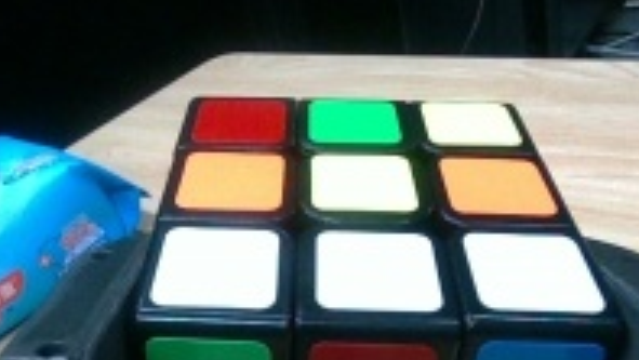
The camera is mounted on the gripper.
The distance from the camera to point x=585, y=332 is 0.071m.
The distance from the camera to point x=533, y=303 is 0.072m.
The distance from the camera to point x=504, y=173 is 0.092m.
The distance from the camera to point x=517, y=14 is 1.569m.
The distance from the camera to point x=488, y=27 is 1.518m.
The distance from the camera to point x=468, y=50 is 1.533m.
